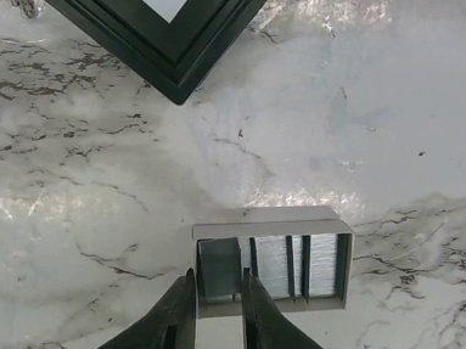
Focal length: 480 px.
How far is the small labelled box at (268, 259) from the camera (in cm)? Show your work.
Real span ≈ 5.3 cm
Endpoints: (196, 264), (351, 255)
Apparent span = √((351 − 196)² + (264 − 255)²) = 155 px
Distance = focal length × real span ÷ apparent span = 480 × 5.3 ÷ 155 = 16.4 cm
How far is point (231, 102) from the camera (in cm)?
15.2
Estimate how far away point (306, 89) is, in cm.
15.4
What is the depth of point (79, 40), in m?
0.140
